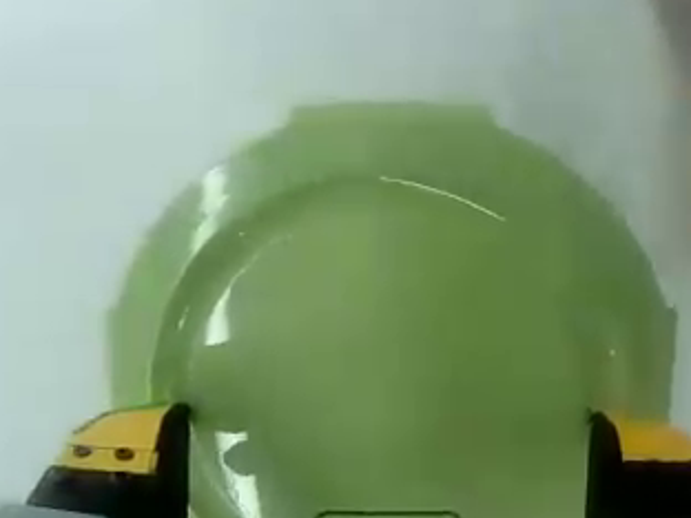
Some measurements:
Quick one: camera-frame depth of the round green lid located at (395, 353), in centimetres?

12.1 centimetres or so.

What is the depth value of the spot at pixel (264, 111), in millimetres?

It's about 195 millimetres away.

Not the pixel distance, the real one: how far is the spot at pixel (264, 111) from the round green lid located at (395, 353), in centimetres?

It comes to 12.5 centimetres.

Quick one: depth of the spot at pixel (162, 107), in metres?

Depth: 0.200 metres.

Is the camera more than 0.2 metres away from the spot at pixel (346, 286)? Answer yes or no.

No

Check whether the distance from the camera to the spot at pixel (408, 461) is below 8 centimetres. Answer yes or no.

No

